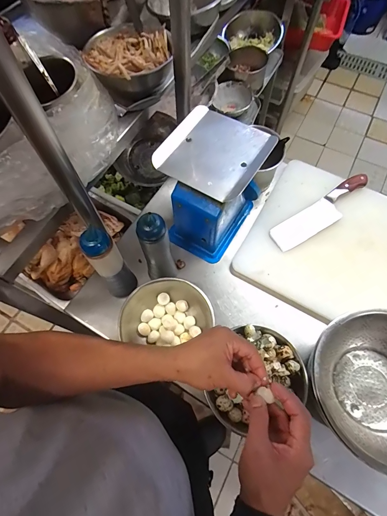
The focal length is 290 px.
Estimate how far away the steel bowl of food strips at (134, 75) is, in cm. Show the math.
Edges: (82, 56), (171, 56)
Actual span: about 17.0 cm
Span in pixels = 171 - 82 = 89 px
Depth = focal length * actual span / span in pixels = 290 * 17.0 / 89 = 55.4 cm
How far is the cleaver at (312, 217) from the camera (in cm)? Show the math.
Edges: (274, 242), (367, 179)
Actual span: about 25.9 cm
Span in pixels = sqrt((367 - 274)^2 + (242 - 179)^2) = 112 px
Depth = focal length * actual span / span in pixels = 290 * 25.9 / 112 = 67.1 cm
